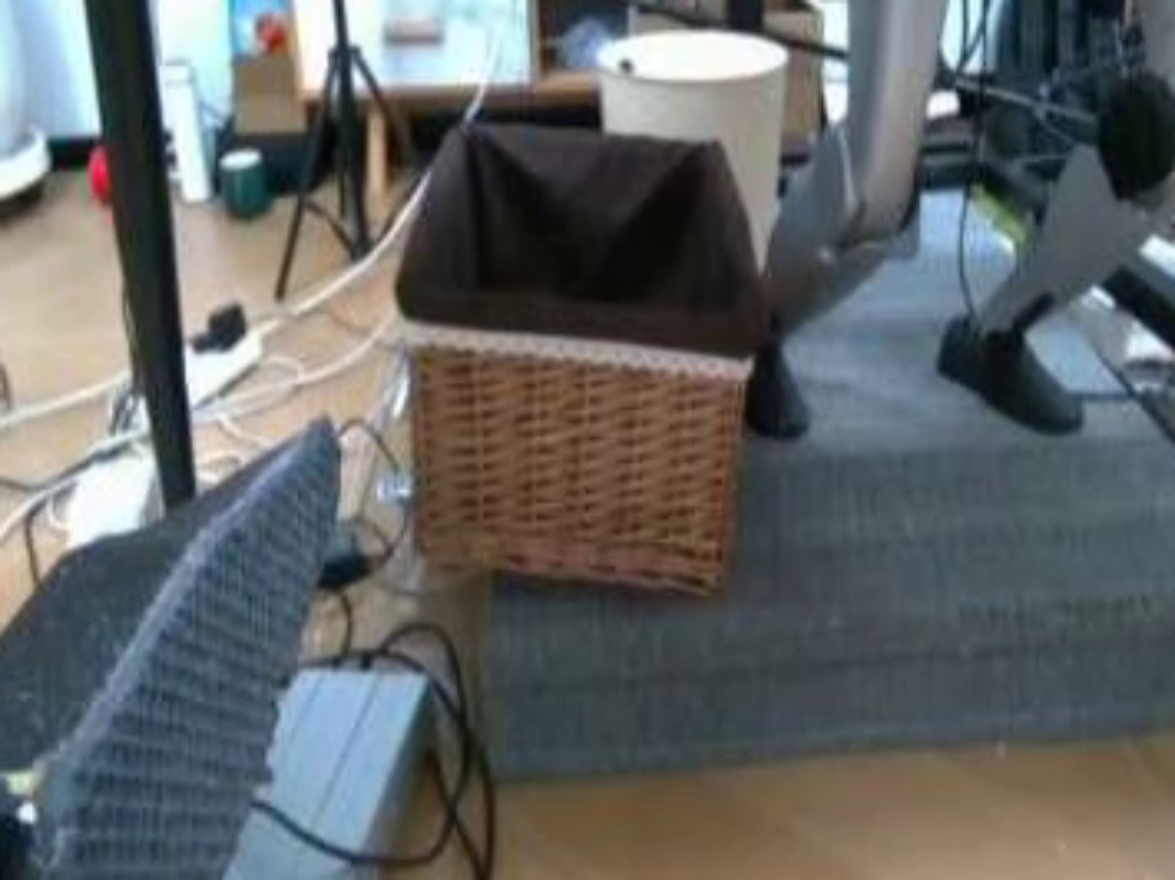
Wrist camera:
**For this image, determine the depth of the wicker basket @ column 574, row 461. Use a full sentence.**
In camera coordinates, the wicker basket @ column 574, row 461 has a depth of 0.968 m.

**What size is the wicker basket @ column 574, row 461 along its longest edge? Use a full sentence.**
Judging from the image, the wicker basket @ column 574, row 461 is about 0.288 m long.

